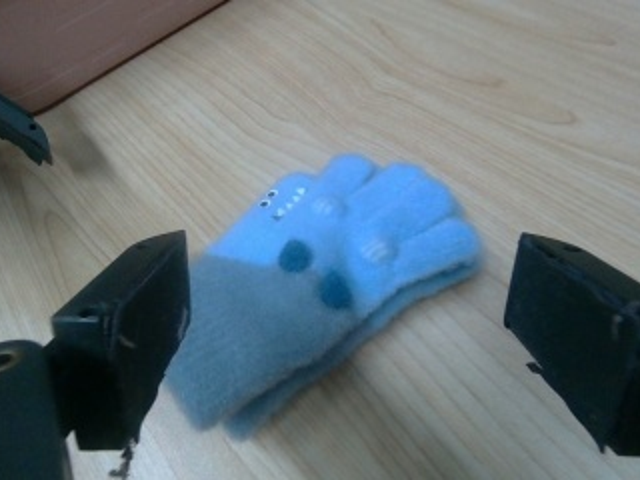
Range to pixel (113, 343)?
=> About 2.6 inches
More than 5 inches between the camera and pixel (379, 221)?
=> Yes
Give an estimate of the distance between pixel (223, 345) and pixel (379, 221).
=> About 3.1 inches
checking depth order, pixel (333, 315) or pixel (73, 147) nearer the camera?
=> Pixel (333, 315)
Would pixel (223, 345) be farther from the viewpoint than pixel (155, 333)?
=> Yes
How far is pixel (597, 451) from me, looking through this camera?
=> About 5.5 inches
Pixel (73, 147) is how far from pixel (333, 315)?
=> About 7.7 inches
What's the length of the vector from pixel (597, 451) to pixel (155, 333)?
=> About 5.6 inches
